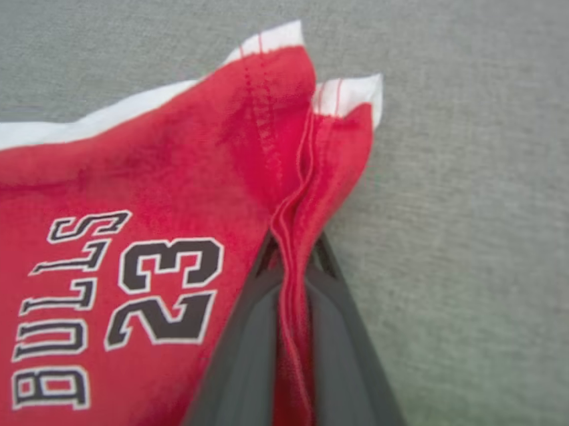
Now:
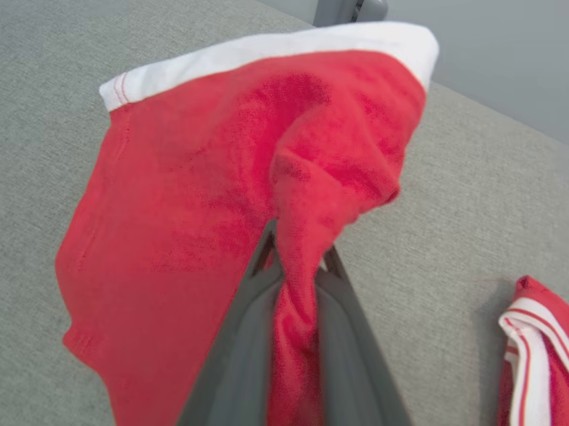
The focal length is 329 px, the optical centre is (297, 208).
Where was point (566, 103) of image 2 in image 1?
out of view
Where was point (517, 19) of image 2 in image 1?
out of view
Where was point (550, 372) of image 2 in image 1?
out of view
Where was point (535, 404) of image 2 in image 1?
out of view
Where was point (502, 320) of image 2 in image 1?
out of view
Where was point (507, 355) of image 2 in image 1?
out of view
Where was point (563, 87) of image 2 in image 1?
out of view
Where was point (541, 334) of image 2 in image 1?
out of view
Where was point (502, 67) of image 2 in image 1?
out of view
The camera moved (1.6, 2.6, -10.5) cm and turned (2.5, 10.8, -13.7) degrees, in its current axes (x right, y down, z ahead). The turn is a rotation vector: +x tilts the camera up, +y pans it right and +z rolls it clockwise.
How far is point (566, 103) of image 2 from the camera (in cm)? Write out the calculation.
Match in image 1: out of view, so can't triangulate
Depth ≈ 49.2 cm
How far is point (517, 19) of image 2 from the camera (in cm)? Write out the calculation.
Match in image 1: out of view, so can't triangulate
Depth ≈ 42.9 cm
